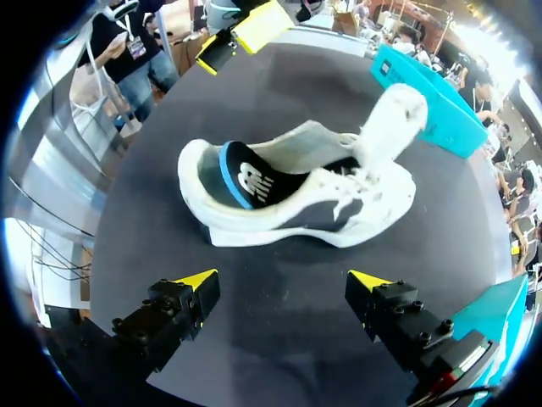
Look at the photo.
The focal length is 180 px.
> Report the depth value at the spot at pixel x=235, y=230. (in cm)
Approximately 15.0 centimetres
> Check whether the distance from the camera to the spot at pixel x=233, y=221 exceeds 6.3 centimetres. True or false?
True
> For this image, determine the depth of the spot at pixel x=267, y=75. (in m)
Approximately 0.376 metres
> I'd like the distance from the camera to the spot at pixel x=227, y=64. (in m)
Approximately 0.415 metres
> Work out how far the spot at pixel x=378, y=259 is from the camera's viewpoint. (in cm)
Approximately 21.0 centimetres
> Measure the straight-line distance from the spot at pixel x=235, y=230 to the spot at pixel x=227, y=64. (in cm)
Approximately 57.2 centimetres
